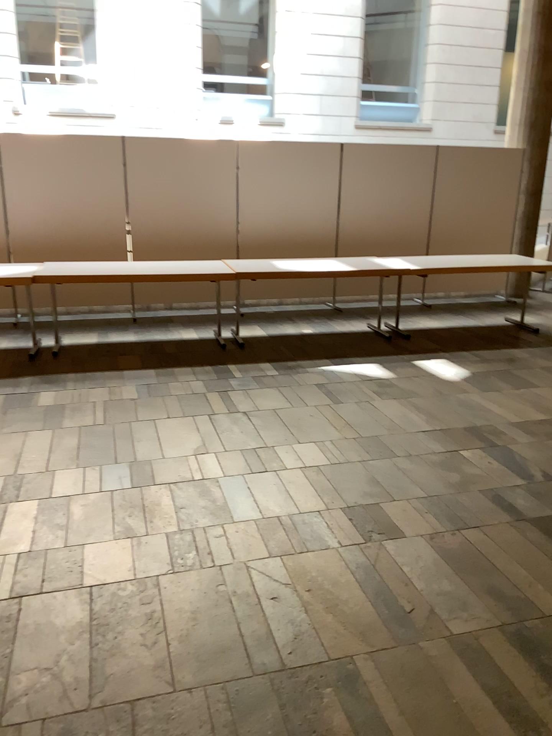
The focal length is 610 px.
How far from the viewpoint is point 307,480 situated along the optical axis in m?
3.23

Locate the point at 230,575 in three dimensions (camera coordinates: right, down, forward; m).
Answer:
(-0.18, 0.86, 2.45)

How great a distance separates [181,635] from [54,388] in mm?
2844

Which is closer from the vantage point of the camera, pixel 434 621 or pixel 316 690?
pixel 316 690

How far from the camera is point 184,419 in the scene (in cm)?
399

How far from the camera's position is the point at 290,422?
3.97 m

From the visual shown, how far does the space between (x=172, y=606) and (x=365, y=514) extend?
1.05m

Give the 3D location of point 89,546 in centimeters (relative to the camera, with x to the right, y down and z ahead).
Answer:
(-79, 80, 261)

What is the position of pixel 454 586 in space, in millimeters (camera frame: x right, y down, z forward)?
(701, 886, 2387)

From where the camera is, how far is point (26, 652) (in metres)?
2.04

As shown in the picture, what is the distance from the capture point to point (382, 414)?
4141 mm

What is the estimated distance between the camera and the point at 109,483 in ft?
10.4

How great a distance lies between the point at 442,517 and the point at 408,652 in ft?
3.06

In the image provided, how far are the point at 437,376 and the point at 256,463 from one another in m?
2.11

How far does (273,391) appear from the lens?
4555mm

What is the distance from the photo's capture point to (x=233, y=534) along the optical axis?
2730 millimetres

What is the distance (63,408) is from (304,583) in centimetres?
240

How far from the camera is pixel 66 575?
95.7 inches

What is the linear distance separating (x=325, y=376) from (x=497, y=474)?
1838 mm
